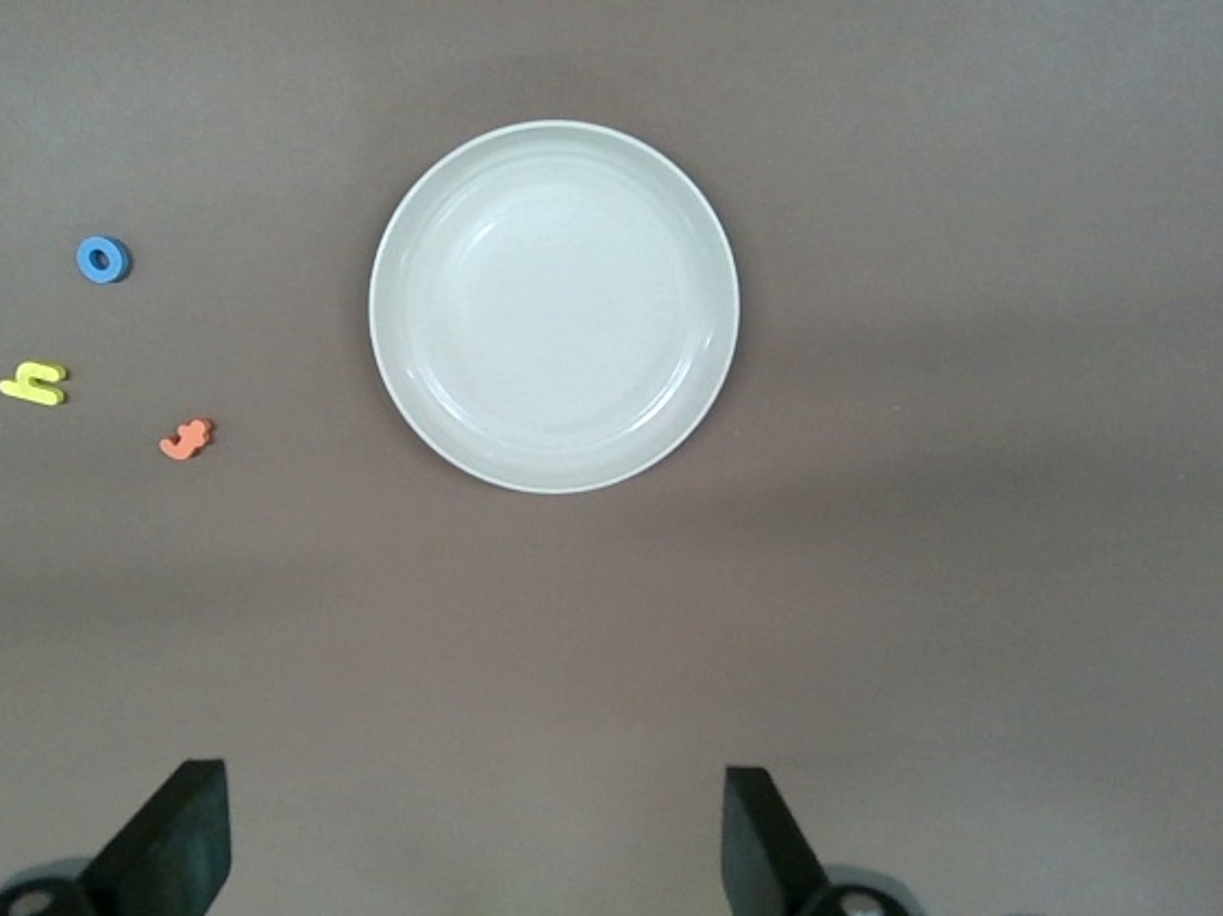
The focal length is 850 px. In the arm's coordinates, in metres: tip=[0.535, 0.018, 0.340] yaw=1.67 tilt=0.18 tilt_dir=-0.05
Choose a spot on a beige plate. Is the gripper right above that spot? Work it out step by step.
Beige plate: pixel (553, 307)
Spot straight below the gripper: (529, 409)
Error right in the picture ≈ 0.015 m
Error up in the picture ≈ 0.058 m
Picture right, in the arm's axes = (cos(yaw), sin(yaw)) = (cos(1.67), sin(1.67)) = (-0.099, 0.995)
Picture up, in the arm's axes = (-sin(yaw), cos(yaw)) = (-0.995, -0.099)
Move = error right · picture right + error up · picture up = 0.015 · (-0.099, 0.995) + 0.058 · (-0.995, -0.099) = (-0.059, 0.009) m
New position = tip + move = (0.535, 0.018) + (-0.059, 0.009) = (0.476, 0.027) m
Distance to move = √((-0.059)² + 0.009²) = 0.060 m
Lined up (within 0.02 m)? 0.060 ≥ 0.02, so no
